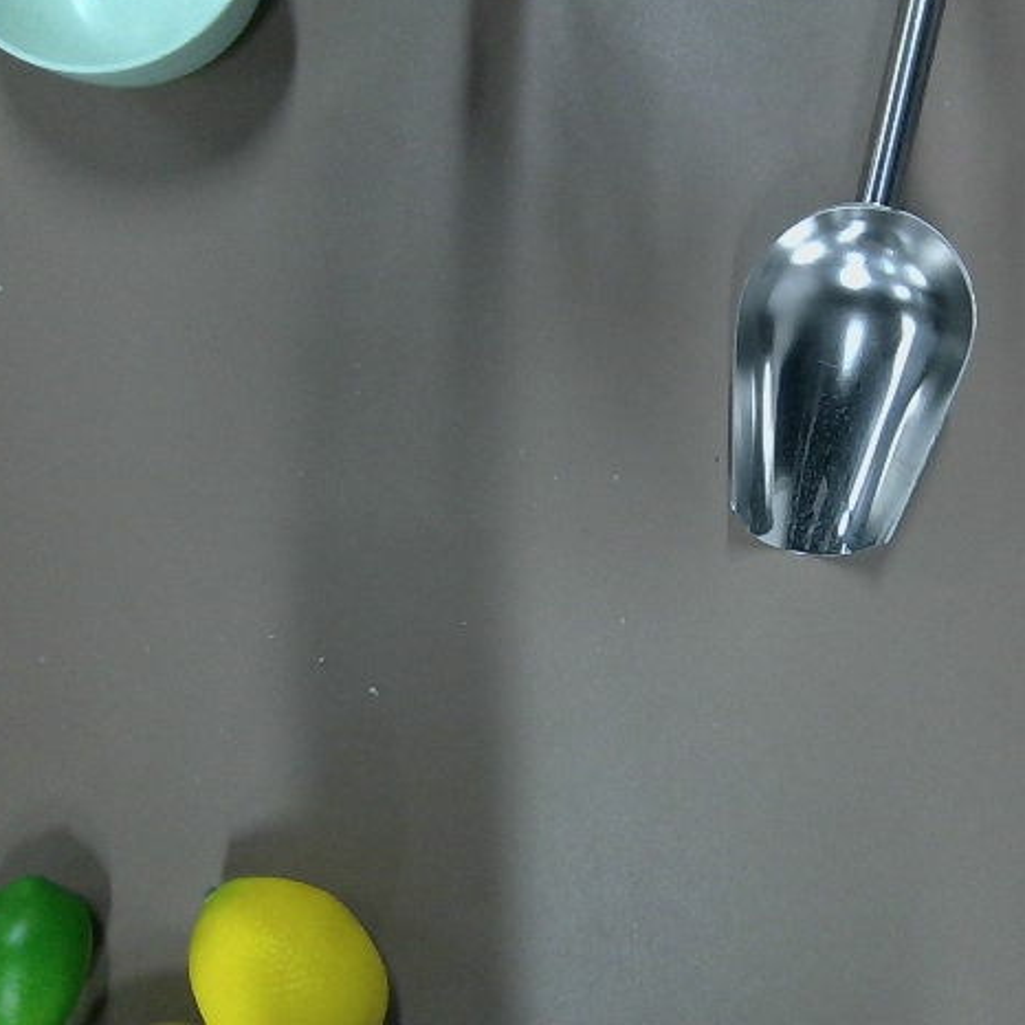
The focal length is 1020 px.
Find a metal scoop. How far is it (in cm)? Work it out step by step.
Position in the image: (854, 326)
Edges: (786, 232), (973, 303)
Apparent size = √((973 - 786)² + (303 - 232)²) = 200 px
Physical size ≈ 8.2 cm
Depth = focal length · physical size / apparent size = 1020 · 8.2 / 200 = 41.8 cm
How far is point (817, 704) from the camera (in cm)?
45.0
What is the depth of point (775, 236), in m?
0.456
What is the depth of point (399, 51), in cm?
45.8
